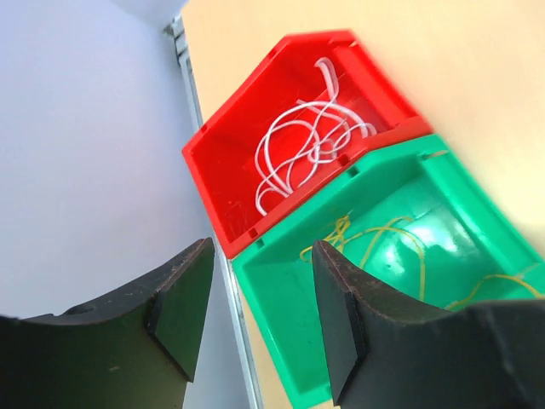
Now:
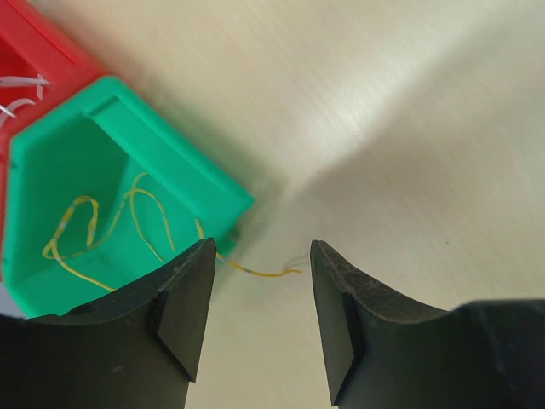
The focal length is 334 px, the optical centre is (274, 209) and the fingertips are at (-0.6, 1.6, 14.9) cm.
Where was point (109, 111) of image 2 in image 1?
[436, 161]
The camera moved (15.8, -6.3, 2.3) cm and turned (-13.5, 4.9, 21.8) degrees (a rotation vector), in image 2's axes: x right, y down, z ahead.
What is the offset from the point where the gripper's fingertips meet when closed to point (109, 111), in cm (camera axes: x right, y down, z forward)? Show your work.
In image 1: (436, 161)
Lens distortion: small
Without the rotation = (436, 161) rotated by (13.5, -4.9, -21.8) degrees = (369, 25)
Shift in x = 369 - 109 = 260 px
Pixels from centre = 369 - 274 = 95 px
Depth = (focal length · move right - pixels from centre · move ahead) / shift = (334 · 15.8 - 95 · 2.3) / 260 = (5277.2 - 218.5) / 260 = 5058.7 / 260 = 19.5 cm
Right of the camera ≈ -9.8 cm
Down from the camera ≈ -5.8 cm
From the fingertips = (right, down, depth) - fingertips = (-9.8, -5.8, 19.5) - (-0.6, 1.6, 14.9) = (-9.2, -7.4, 4.6) cm
Between the fingers? no
